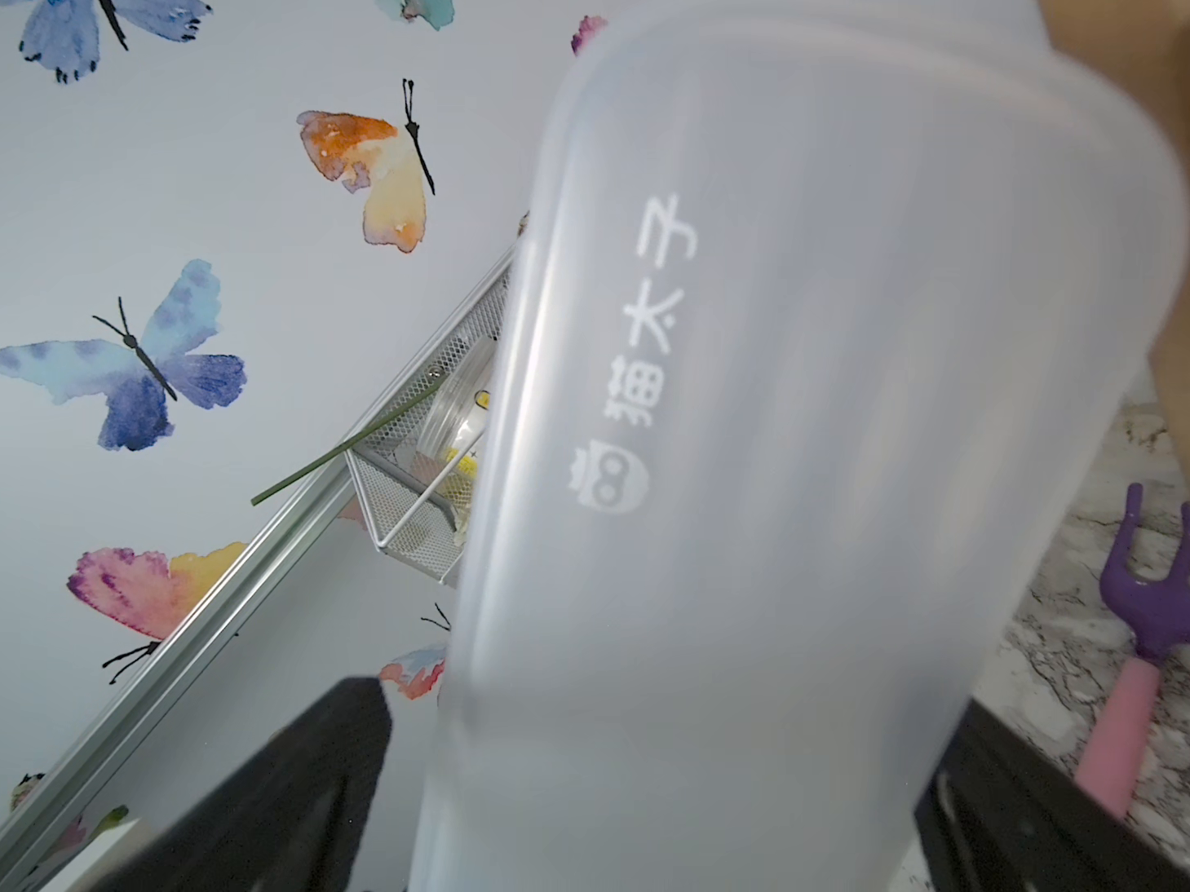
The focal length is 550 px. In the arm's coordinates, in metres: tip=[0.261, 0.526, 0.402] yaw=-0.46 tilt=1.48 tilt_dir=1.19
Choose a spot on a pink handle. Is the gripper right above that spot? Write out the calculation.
Pink handle: at (1118, 740)
Spot straight below the gripper: (628, 712)
Gap right in the image ~ 0.076 m
Gap up in the image ~ 0.118 m (measured in the arm's xy plane; from this camera angle, the point appears below the landing spot)
Image right, in the arm's axes = (cos(yaw), sin(yaw)) = (cos(-0.46), sin(-0.46)) = (0.896, -0.444)
Image up, in the arm's axes = (-sin(yaw), cos(yaw)) = (0.444, 0.896)
Move = gap right * image right + gap up * image up = 0.076 * (0.896, -0.444) + 0.118 * (0.444, 0.896) = (0.120, 0.072) m
Goal = tip + move = (0.261, 0.526) + (0.120, 0.072) = (0.381, 0.598) m
Length of the move = sqrt(0.120**2 + 0.072**2) = 0.140 m
Lined up (within 0.02 m)? 0.140 >= 0.02, so no
